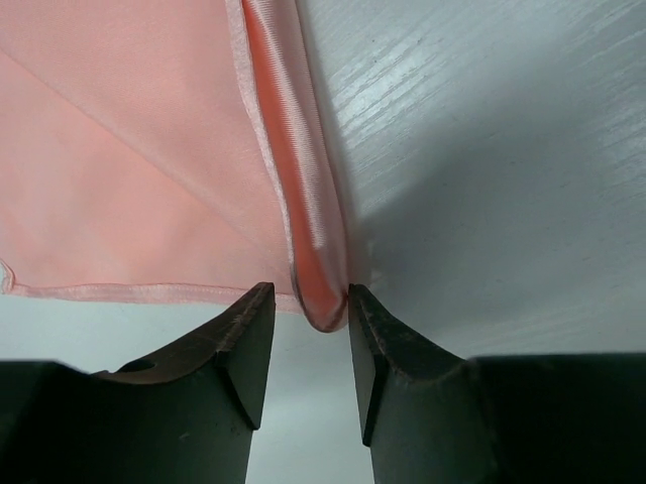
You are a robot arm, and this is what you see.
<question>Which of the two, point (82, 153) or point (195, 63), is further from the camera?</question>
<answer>Point (82, 153).</answer>
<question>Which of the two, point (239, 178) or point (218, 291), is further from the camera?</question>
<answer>Point (218, 291).</answer>
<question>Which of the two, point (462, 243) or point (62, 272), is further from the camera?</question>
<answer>Point (62, 272).</answer>
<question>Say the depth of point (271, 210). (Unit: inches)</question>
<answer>Roughly 6 inches.</answer>
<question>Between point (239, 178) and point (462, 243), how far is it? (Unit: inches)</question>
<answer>Roughly 3 inches.</answer>
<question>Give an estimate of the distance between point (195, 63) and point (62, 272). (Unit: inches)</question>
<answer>Roughly 6 inches.</answer>
